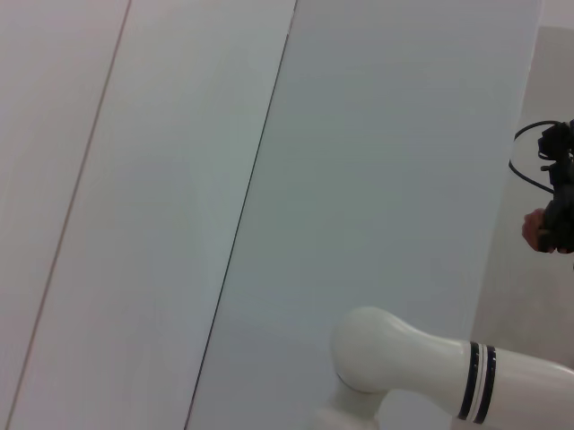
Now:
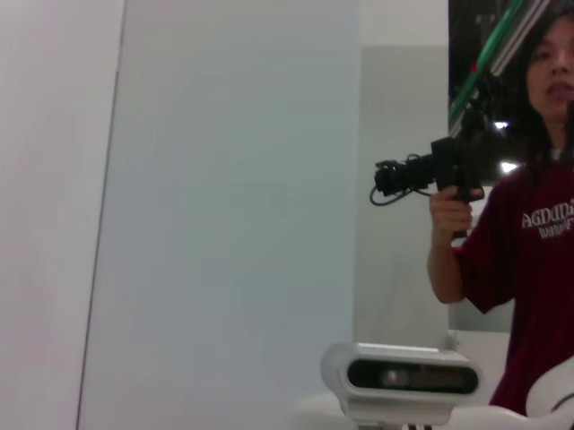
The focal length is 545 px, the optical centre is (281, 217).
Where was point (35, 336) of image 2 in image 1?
[183, 264]
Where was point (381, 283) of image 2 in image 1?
[517, 281]
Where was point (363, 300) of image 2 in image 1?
[494, 295]
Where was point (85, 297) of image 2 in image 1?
[227, 239]
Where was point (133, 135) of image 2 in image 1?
[291, 99]
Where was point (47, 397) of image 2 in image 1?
[184, 317]
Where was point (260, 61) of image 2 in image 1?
[426, 38]
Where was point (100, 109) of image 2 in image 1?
[266, 71]
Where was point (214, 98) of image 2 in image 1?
[373, 70]
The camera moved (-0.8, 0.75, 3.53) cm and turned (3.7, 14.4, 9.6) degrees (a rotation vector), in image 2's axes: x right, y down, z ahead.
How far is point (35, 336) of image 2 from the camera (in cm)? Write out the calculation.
Match in image 1: (183, 264)
Lens distortion: small
Corrected for the turn = (183, 264) rotated by (-3.7, -14.4, -9.6) degrees = (44, 334)
Parallax in x = 44 − 35 = 9 px, too small to triangulate
Depth by eye ≈ 65.3 cm
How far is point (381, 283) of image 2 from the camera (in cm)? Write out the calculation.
Match in image 1: (517, 281)
Lens distortion: small
Corrected for the turn = (517, 281) rotated by (-3.7, -14.4, -9.6) degrees = (379, 284)
Parallax in x = 379 − 381 = -2 px, too small to triangulate
Depth by eye ≈ 164.5 cm
